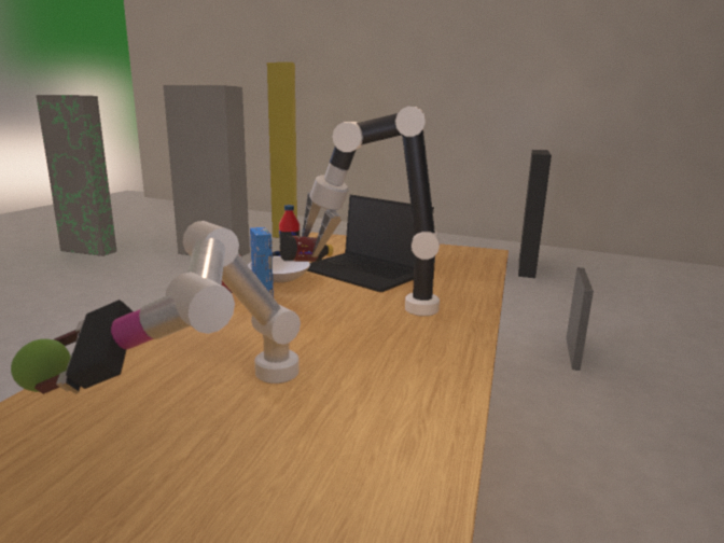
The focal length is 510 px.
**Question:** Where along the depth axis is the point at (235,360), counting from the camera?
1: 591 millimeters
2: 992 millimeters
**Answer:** 2: 992 millimeters

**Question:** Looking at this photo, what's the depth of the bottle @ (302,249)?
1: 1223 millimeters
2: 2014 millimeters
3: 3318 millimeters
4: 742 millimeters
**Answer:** 1: 1223 millimeters

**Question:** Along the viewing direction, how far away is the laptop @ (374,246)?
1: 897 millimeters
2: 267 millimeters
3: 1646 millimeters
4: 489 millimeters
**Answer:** 3: 1646 millimeters

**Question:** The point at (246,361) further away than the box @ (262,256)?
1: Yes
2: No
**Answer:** 2: No

